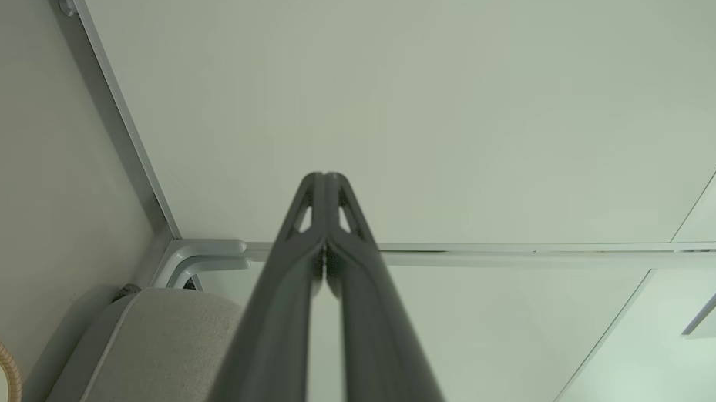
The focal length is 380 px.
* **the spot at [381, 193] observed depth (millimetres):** 770
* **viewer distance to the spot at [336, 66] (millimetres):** 580
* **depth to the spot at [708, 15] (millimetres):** 517
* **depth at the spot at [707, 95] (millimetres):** 604
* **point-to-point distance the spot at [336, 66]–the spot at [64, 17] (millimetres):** 458
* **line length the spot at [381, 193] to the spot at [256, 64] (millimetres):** 350
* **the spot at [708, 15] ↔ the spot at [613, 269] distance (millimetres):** 556
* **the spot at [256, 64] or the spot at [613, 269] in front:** spot at [256, 64]
